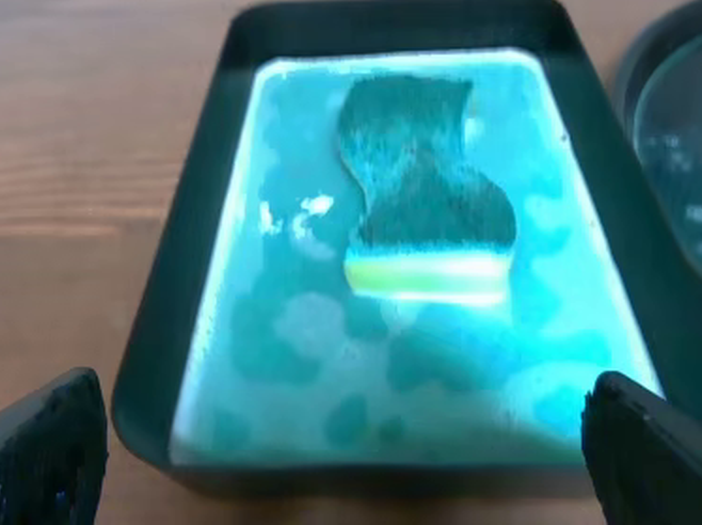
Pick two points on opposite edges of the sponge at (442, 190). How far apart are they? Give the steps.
Actual size: about 5.9 cm
Opposite edges: (362, 190), (503, 190)
Size in the image = 503 - 362 = 141 px
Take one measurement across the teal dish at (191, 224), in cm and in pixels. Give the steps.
Actual size: about 18.9 cm
Opposite edges: (158, 251), (672, 238)
Size in the image = sqrt((672 - 158)^2 + (251 - 238)^2) = 514 px
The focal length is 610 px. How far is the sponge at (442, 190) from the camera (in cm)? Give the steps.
Depth = focal length * actual size / size in the image = 610 * 5.9 / 141 = 25.5 cm
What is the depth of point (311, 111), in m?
0.338
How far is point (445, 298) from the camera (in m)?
0.243
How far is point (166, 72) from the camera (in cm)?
38.7
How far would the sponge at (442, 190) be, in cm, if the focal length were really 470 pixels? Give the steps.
Depth = focal length * actual size / size in the image = 470 * 5.9 / 141 = 19.7 cm
